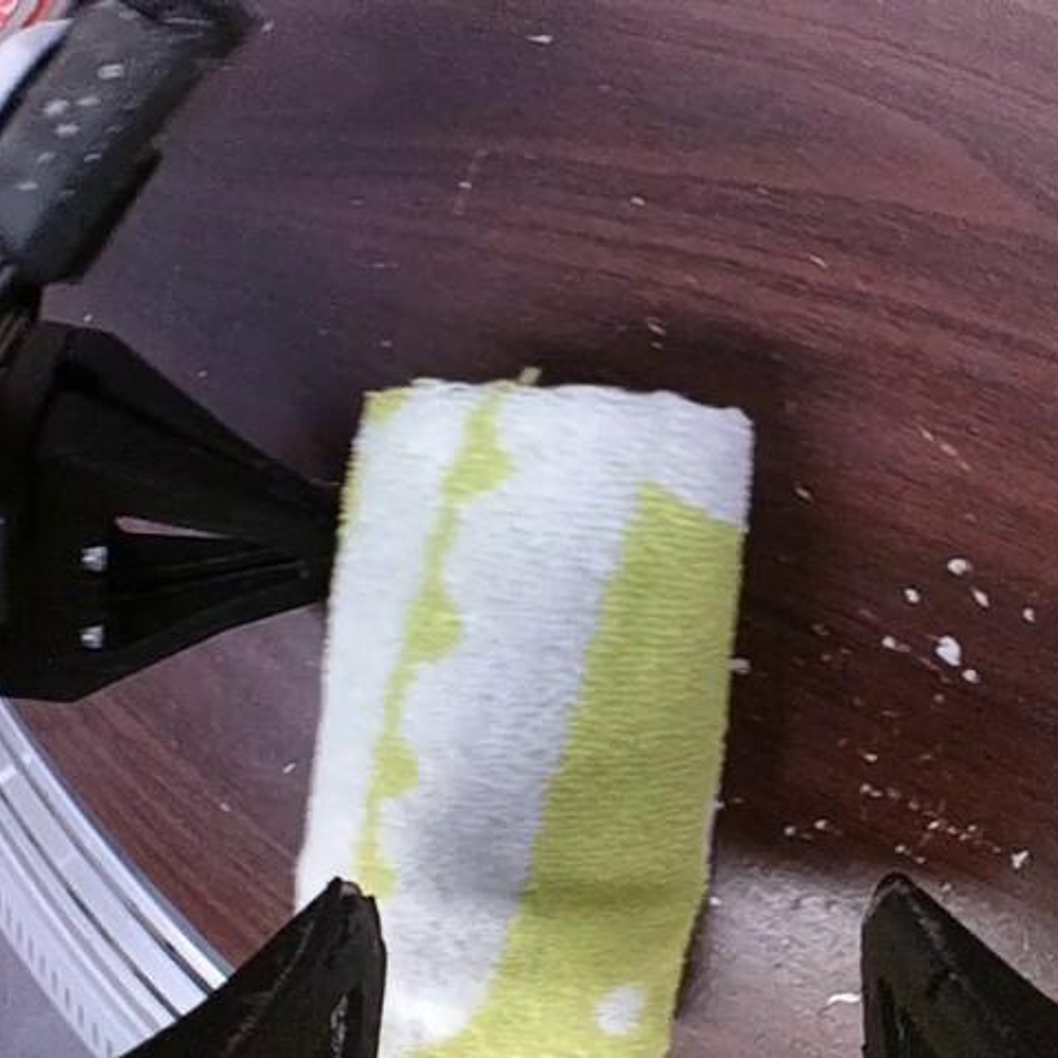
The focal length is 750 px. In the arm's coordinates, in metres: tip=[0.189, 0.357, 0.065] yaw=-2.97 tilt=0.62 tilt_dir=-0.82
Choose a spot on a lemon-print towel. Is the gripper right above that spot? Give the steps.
Lemon-print towel: pixel (538, 563)
Spot straight below the gripper: (669, 870)
Error right in the image ≈ -0.012 m
Error up in the image ≈ 0.050 m
Image right, in the arm's axes = (cos(yaw), sin(yaw)) = (cos(-2.97), sin(-2.97)) = (-0.985, -0.171)
Image up, in the arm's axes = (-sin(yaw), cos(yaw)) = (0.171, -0.985)
Move = error right * image right + error up * image up = -0.012 * (-0.985, -0.171) + 0.050 * (0.171, -0.985) = (0.020, -0.047) m
New position = tip + move = (0.189, 0.357) + (0.020, -0.047) = (0.209, 0.310) m
Distance to move = sqrt(0.020^2 + (-0.047)^2) = 0.051 m
Lined up (within 0.02 m)? 0.051 >= 0.02, so no
